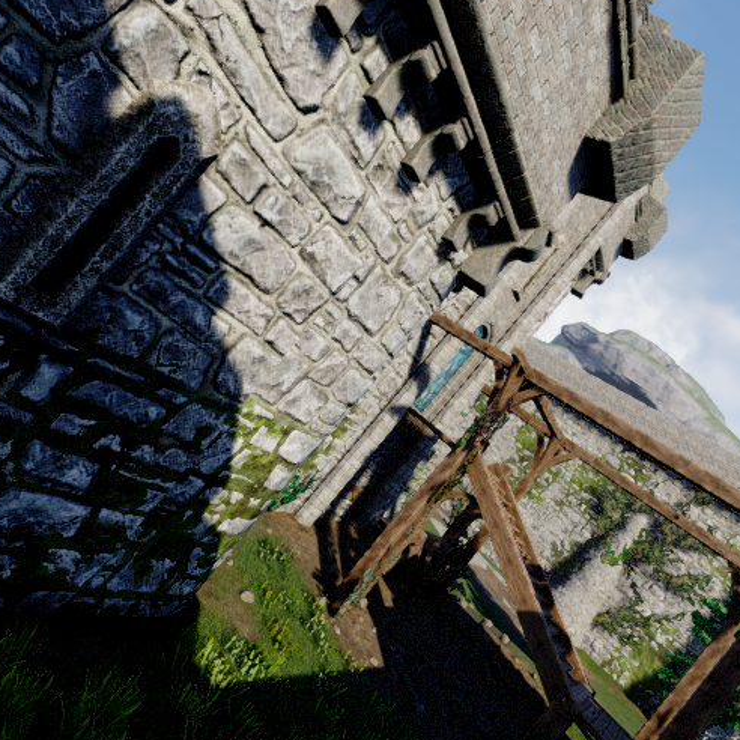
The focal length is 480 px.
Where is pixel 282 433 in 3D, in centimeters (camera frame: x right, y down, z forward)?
(-131, 93, 708)

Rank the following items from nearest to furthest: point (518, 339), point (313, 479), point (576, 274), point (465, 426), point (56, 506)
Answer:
point (56, 506) → point (313, 479) → point (518, 339) → point (576, 274) → point (465, 426)

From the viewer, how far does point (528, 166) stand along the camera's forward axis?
6.75 metres

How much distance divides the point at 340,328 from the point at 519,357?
647cm

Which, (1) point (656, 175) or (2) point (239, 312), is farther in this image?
(1) point (656, 175)

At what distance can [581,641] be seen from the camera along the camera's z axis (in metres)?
33.5

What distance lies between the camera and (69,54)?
132 inches

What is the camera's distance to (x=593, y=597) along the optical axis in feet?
110

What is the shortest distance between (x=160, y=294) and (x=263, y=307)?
1270 millimetres

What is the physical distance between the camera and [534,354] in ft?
139

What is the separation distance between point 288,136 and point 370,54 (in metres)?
1.25

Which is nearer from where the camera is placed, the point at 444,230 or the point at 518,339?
the point at 444,230

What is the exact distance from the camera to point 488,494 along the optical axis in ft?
43.4

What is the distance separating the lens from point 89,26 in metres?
3.33

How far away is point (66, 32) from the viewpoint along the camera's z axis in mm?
3266

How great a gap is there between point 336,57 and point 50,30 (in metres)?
2.55

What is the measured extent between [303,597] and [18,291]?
915 centimetres

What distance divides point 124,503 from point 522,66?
7173mm

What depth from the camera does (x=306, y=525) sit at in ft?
50.3

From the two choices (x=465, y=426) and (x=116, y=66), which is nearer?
(x=116, y=66)

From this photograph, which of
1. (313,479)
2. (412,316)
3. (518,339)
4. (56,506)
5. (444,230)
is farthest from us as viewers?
(518,339)

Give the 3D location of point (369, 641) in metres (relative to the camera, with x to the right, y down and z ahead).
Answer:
(-0.06, 6.66, 12.35)

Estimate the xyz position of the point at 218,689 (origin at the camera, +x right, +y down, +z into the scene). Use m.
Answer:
(-2.24, 4.66, 7.23)
